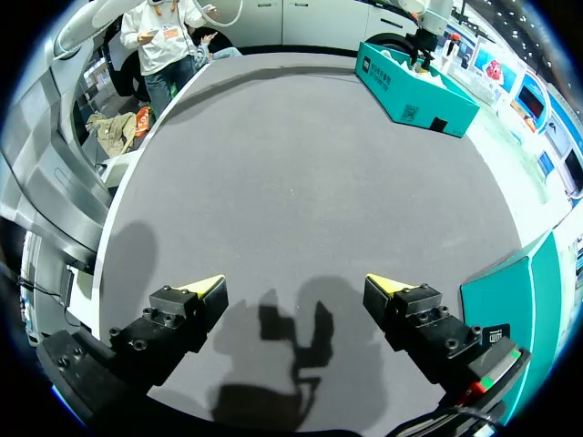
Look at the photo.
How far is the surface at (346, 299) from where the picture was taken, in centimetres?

Around 21.2 centimetres

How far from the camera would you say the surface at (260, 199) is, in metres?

Around 0.281 metres

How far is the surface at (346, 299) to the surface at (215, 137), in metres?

Around 0.371 metres

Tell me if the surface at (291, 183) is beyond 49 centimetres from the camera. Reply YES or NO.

NO

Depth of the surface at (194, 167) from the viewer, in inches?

Around 12.4 inches

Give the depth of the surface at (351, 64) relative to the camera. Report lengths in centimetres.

Around 65.4 centimetres

